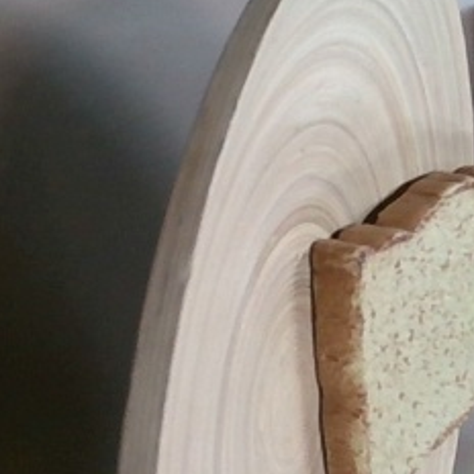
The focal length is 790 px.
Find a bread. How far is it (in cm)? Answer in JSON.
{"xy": [417, 291], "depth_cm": 28.4}
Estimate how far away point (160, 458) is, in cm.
13.5
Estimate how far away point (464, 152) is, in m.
0.333
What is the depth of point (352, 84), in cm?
24.1
